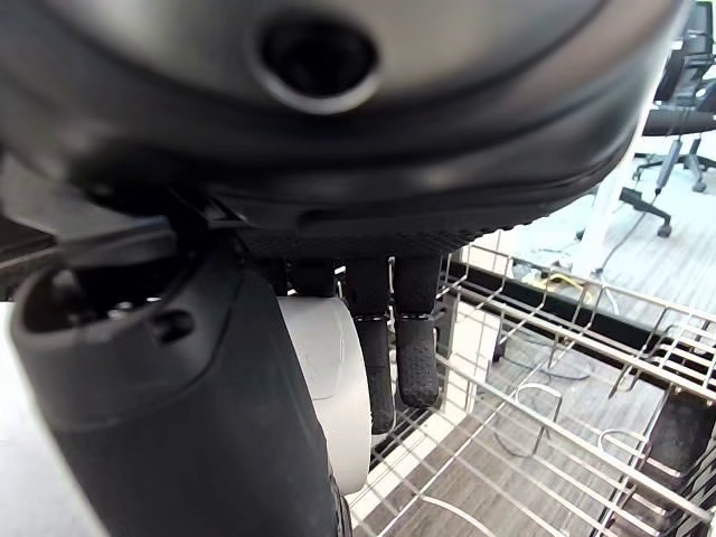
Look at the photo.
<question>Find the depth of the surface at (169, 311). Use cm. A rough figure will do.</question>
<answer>5 cm</answer>
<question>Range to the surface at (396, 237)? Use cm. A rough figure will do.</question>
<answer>10 cm</answer>
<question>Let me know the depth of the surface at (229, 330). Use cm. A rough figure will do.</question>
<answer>6 cm</answer>
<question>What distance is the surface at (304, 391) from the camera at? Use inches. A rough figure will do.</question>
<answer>3 in</answer>
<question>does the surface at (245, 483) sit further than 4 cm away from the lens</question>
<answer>Yes</answer>
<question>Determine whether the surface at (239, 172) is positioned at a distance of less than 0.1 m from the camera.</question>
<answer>Yes</answer>
